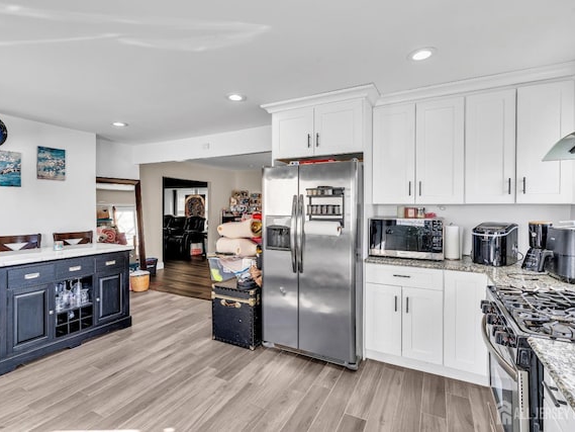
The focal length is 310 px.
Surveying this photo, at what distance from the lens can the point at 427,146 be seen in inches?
112

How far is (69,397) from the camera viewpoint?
2256 millimetres

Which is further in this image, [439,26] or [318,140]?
[318,140]

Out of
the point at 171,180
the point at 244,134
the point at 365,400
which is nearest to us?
the point at 365,400

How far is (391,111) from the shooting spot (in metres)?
2.98

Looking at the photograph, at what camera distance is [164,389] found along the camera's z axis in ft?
7.84

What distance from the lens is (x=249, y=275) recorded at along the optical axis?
323 centimetres

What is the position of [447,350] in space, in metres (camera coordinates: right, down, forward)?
(1.28, 1.08, 2.55)

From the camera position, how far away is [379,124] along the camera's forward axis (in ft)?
9.90

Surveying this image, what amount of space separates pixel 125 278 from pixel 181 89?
2.13 m

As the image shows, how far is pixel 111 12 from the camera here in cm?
173

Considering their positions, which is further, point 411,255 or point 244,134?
point 244,134

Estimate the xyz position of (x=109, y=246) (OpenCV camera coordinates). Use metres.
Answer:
(-1.97, 0.34, 3.42)

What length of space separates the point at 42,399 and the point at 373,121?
352 centimetres

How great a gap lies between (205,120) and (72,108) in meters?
1.44

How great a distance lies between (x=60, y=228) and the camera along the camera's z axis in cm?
421

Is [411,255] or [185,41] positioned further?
[411,255]

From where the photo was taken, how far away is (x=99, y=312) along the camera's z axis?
3239 millimetres

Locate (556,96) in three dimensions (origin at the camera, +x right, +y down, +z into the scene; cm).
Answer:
(204, -91, 244)

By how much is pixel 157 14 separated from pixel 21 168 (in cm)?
334

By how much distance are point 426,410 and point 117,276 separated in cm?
314

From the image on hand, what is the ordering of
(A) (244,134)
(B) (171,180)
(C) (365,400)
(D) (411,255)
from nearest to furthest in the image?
1. (C) (365,400)
2. (D) (411,255)
3. (A) (244,134)
4. (B) (171,180)

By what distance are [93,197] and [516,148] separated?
16.9 feet
